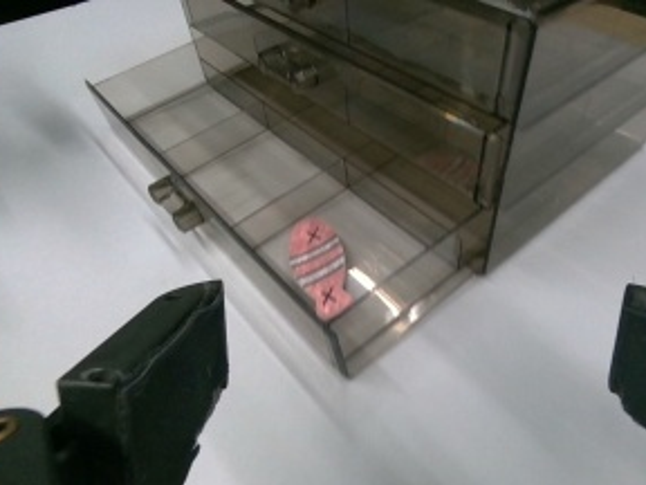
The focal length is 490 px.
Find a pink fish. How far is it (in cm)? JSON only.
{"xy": [319, 263], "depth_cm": 20.9}
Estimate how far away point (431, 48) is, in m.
0.159
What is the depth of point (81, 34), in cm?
38.5
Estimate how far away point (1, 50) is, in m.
0.376
